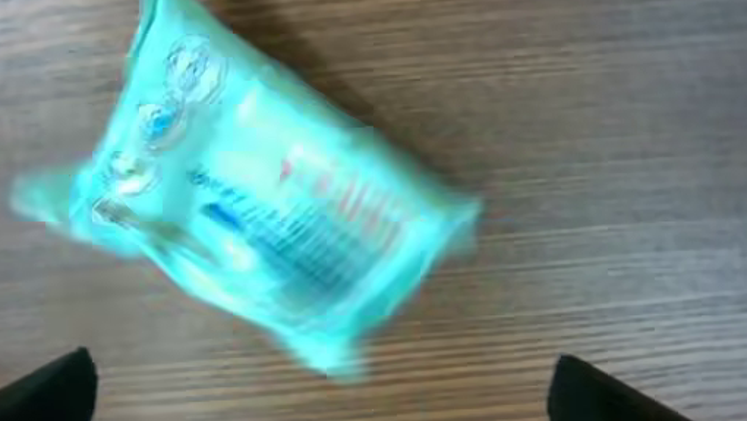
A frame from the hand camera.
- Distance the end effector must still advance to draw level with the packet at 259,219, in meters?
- 0.050 meters
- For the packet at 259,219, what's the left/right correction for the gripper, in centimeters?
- 1.8 centimeters to the left
